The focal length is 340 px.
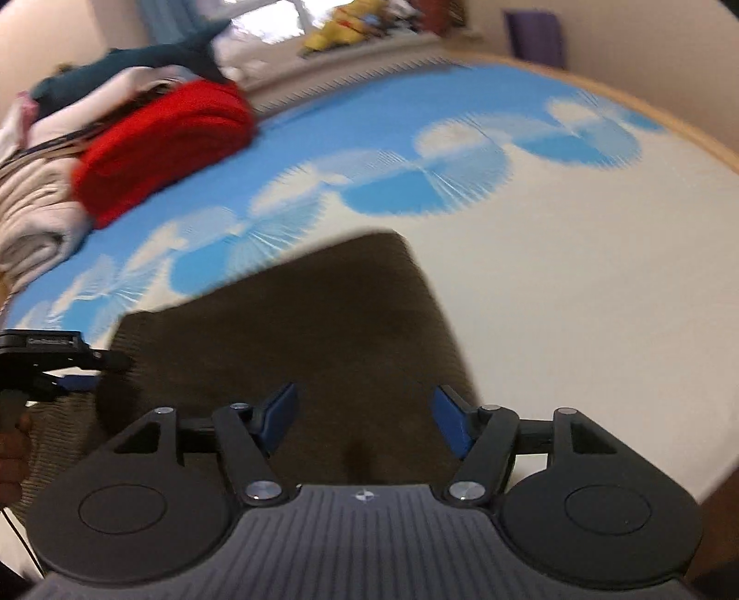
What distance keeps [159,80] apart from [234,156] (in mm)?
379

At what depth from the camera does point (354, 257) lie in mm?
298

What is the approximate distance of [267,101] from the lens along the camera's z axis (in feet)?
3.695

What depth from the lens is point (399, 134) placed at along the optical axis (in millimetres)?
604

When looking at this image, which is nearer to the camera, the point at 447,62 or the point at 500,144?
the point at 500,144

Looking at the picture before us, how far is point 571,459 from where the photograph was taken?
0.199 ft

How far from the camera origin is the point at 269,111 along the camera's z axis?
107.5cm

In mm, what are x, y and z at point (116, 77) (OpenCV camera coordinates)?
(-730, -677, 643)

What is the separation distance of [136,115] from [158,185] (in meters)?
0.230

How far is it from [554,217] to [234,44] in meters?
1.365

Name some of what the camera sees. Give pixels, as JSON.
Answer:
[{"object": "window", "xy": [273, 20]}]

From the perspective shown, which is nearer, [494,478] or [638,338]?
[494,478]

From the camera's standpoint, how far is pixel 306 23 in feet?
5.066

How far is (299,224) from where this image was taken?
18.30 inches

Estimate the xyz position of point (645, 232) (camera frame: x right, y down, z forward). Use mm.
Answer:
(309, -83, 282)

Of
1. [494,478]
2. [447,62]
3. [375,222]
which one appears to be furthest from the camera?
[447,62]

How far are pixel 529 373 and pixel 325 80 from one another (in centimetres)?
131.0

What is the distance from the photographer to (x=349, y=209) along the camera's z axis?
17.90 inches
